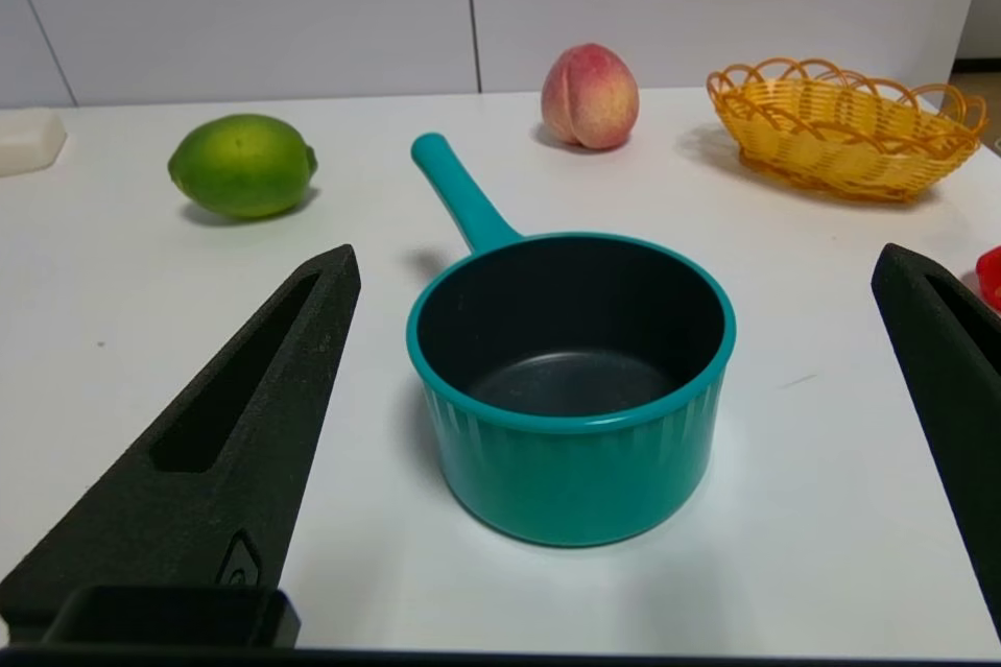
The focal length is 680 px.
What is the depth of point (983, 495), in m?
0.085
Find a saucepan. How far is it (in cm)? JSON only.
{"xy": [570, 385], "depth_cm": 29.0}
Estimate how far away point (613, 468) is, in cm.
20.3
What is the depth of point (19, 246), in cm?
42.3
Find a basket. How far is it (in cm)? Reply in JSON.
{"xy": [841, 130], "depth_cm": 39.4}
